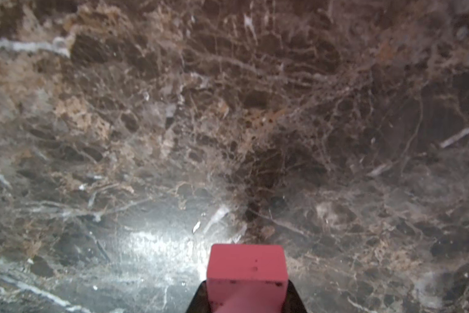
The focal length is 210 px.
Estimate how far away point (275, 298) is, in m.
0.08
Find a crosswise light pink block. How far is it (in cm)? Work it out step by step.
Location: (246, 271)
Edge pixels: (208, 297), (285, 297)
Size in pixels = 285 − 208 = 77 px
True size ≈ 2.9 cm
Distance = focal length × true size / size in pixels = 210 × 2.9 / 77 = 7.9 cm
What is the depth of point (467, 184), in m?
0.12
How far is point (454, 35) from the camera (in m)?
0.10
